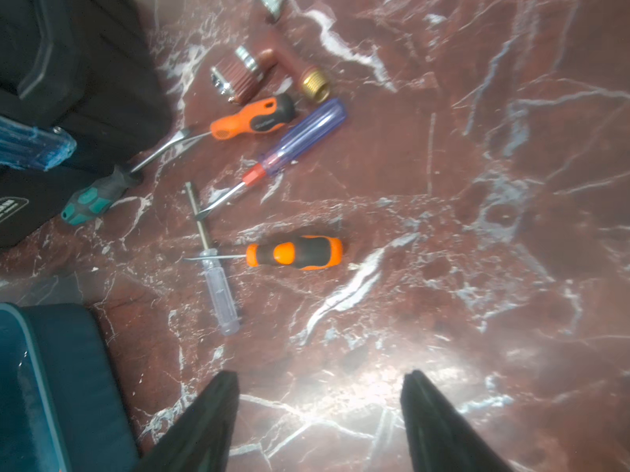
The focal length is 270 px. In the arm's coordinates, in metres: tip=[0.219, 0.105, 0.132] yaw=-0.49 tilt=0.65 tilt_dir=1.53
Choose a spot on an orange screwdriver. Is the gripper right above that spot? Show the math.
Orange screwdriver: pixel (307, 253)
Where the gripper would land: (368, 319)
Gap right in the image: about -0.042 m
Gap up in the image: about 0.048 m
Image right, in the arm's axes = (cos(yaw), sin(yaw)) = (cos(-0.49), sin(-0.49)) = (0.882, -0.471)
Image up, in the arm's axes = (-sin(yaw), cos(yaw)) = (0.471, 0.882)
Move = gap right * image right + gap up * image up = -0.042 * (0.882, -0.471) + 0.048 * (0.471, 0.882) = (-0.014, 0.062) m
Goal = tip + move = (0.219, 0.105) + (-0.014, 0.062) = (0.205, 0.167) m
Length of the move = sqrt((-0.014)^2 + 0.062^2) = 0.064 m
Lined up (within 0.02 m)? 0.064 >= 0.02, so no
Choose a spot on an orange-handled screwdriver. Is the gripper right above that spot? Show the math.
Orange-handled screwdriver: pixel (262, 117)
Where the gripper would land: (368, 319)
Gap right in the image: about -0.083 m
Gap up in the image: about 0.155 m
Image right, in the arm's axes = (cos(yaw), sin(yaw)) = (cos(-0.49), sin(-0.49)) = (0.882, -0.471)
Image up, in the arm's axes = (-sin(yaw), cos(yaw)) = (0.471, 0.882)
Move = gap right * image right + gap up * image up = -0.083 * (0.882, -0.471) + 0.155 * (0.471, 0.882) = (0.000, 0.176) m
Goal = tip + move = (0.219, 0.105) + (0.000, 0.176) = (0.219, 0.281) m
Length of the move = sqrt(0.000^2 + 0.176^2) = 0.176 m
Lined up (within 0.02 m)? 0.176 >= 0.02, so no
